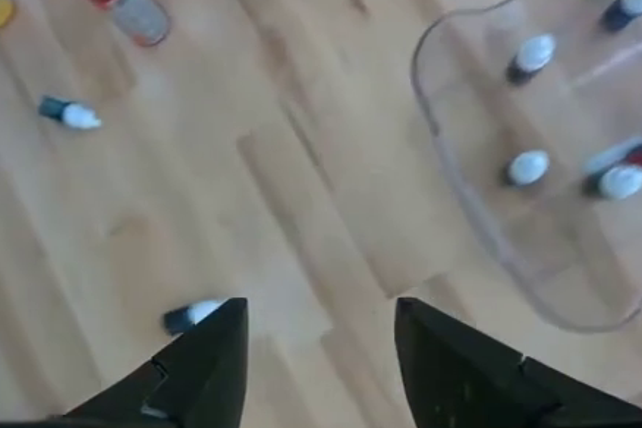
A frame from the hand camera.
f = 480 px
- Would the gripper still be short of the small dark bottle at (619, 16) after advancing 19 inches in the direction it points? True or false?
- false
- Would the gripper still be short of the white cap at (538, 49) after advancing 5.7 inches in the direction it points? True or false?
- true
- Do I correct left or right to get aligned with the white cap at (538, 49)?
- To bring the tool in line with the white cap at (538, 49), nudge it right.
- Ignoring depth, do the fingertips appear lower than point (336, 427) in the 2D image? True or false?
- False.
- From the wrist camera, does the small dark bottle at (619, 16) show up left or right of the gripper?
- From the hand's current position, the small dark bottle at (619, 16) is to the right.
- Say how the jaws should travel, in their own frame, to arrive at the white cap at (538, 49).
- Using the gripper's own axes, the move from the fingertips to the white cap at (538, 49) is 5.5 inches right, 2.5 inches up and 8.3 inches forward.
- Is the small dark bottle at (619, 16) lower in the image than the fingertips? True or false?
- False.
